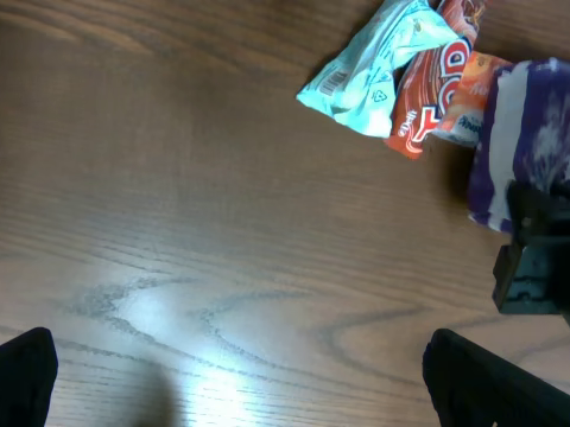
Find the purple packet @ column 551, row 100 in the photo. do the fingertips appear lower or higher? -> lower
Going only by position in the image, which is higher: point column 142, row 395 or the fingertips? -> the fingertips
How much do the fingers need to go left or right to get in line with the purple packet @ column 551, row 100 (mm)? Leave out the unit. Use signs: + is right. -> +231
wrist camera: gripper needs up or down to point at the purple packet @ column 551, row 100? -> up
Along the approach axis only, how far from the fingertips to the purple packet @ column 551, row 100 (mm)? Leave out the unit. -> 221
